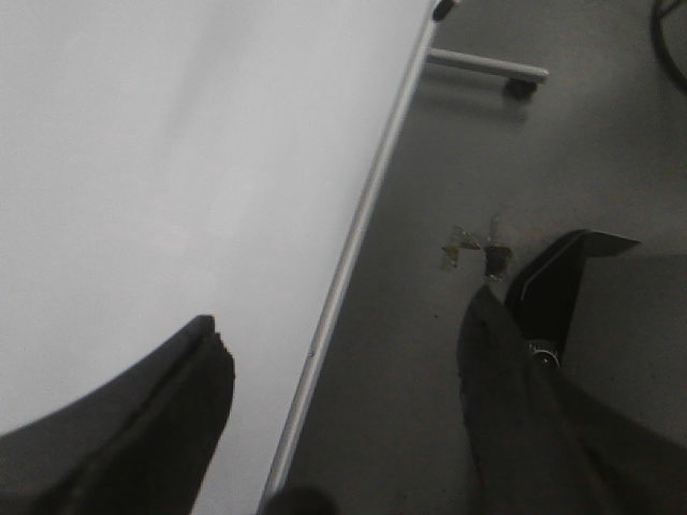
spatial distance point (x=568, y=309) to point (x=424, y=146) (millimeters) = 465
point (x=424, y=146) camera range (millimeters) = 1158
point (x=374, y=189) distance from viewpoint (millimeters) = 432
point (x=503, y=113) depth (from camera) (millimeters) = 1150
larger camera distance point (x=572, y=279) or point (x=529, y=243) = point (x=529, y=243)
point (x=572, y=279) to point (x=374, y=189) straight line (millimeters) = 605
